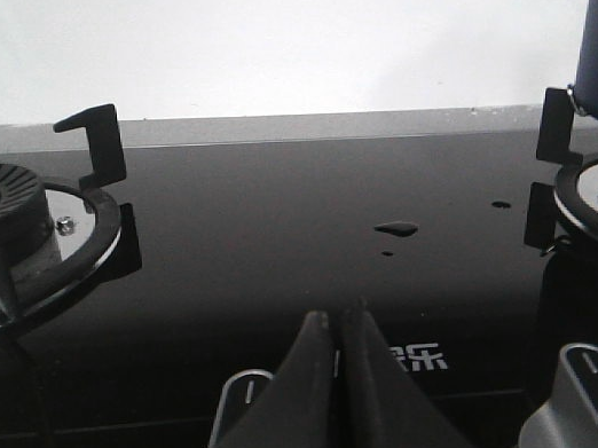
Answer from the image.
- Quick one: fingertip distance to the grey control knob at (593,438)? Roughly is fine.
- 8 centimetres
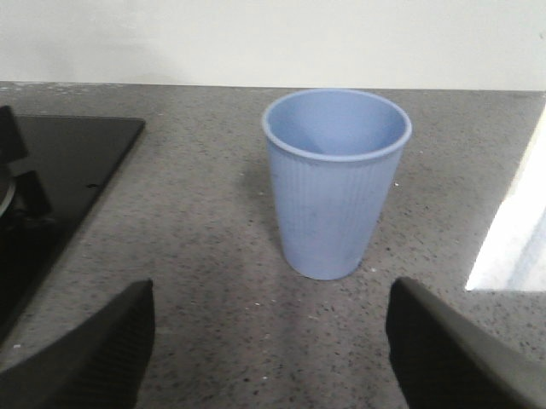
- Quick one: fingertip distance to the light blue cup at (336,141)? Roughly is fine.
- 17 centimetres
